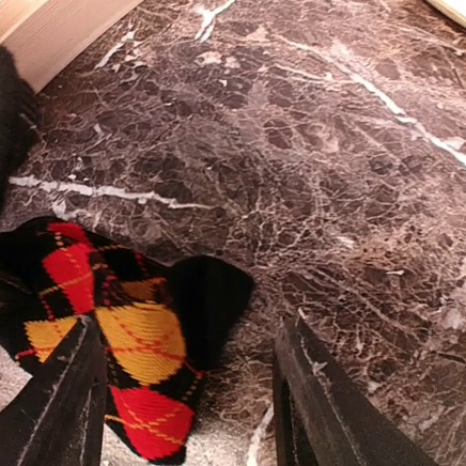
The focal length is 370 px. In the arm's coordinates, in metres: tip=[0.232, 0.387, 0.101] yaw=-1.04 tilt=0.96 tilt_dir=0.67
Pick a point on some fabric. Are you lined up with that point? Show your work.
Fabric: at (167, 321)
Going straight down, the gripper lands at: (226, 339)
Error right in the picture ≈ -0.019 m
Error up in the picture ≈ 0.008 m
Picture right, in the arm's axes = (cos(yaw), sin(yaw)) = (cos(-1.04), sin(-1.04)) = (0.506, -0.862)
Picture up, in the arm's axes = (-sin(yaw), cos(yaw)) = (0.862, 0.506)
Move = error right · picture right + error up · picture up = -0.019 · (0.506, -0.862) + 0.008 · (0.862, 0.506) = (-0.003, 0.020) m
Goal = tip + move = (0.232, 0.387) + (-0.003, 0.020) = (0.229, 0.407) m
Length of the move = √((-0.003)² + 0.020²) = 0.02022 m
Lined up (within 0.02 m)? 0.02022 ≥ 0.02, so no
